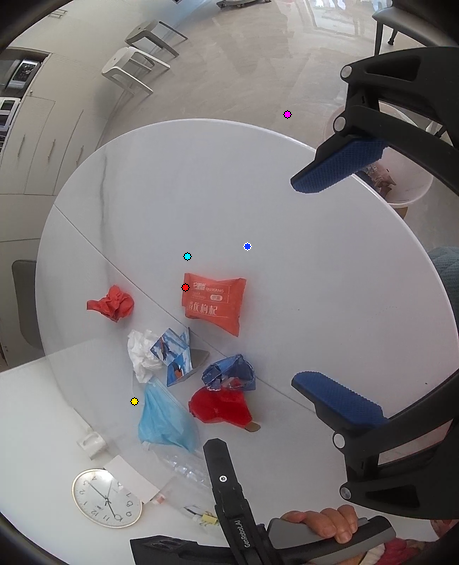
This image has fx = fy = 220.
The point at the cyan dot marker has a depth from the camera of 24.2 cm.
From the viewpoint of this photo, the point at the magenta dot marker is 80.0 cm away.
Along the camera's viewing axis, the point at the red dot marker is 24.0 cm out.
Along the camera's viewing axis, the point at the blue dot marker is 21.1 cm out.
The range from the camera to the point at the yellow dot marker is 34.6 cm.
